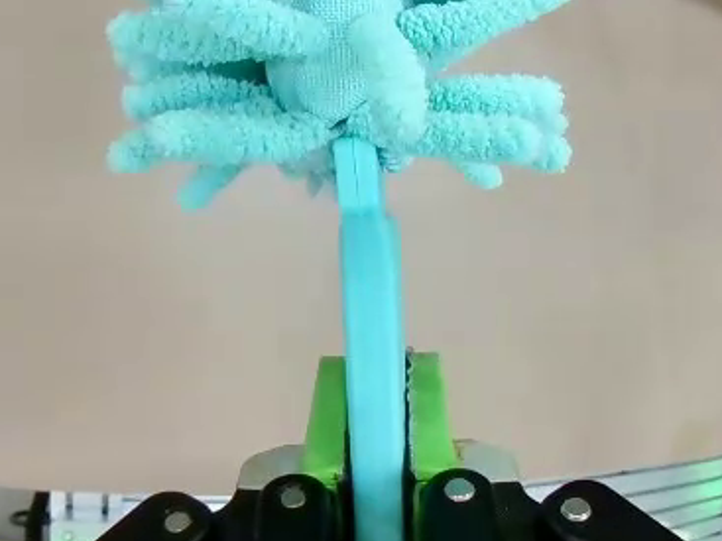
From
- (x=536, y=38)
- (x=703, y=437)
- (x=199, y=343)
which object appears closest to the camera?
(x=199, y=343)

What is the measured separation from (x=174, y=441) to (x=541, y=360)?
0.26m

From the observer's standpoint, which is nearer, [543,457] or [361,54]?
[361,54]

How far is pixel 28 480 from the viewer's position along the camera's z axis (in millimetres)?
386

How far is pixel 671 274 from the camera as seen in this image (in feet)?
1.78

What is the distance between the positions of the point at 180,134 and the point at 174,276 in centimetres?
30.0

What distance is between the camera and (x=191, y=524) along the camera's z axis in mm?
97

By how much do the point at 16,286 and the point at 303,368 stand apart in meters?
0.18

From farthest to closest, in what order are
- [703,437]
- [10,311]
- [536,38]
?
[703,437] > [536,38] > [10,311]

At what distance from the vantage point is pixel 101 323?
0.39m

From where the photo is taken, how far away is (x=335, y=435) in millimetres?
121

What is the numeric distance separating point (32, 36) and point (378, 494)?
1.109ft

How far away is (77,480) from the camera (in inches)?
15.62

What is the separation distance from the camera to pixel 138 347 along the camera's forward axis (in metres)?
0.40

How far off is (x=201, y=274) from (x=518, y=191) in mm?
217

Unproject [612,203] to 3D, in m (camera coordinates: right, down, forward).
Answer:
(0.187, -0.047, 0.506)

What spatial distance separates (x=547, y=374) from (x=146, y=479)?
0.945 feet

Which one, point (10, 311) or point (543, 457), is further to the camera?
point (543, 457)

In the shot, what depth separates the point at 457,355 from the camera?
477 millimetres

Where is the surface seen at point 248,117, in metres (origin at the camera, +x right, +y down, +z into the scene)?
(-0.018, -0.024, 0.111)

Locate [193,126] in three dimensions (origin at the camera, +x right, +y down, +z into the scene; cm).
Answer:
(-2.7, -2.3, 11.0)

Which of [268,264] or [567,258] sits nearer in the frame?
[268,264]

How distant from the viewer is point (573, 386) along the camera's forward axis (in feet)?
1.71
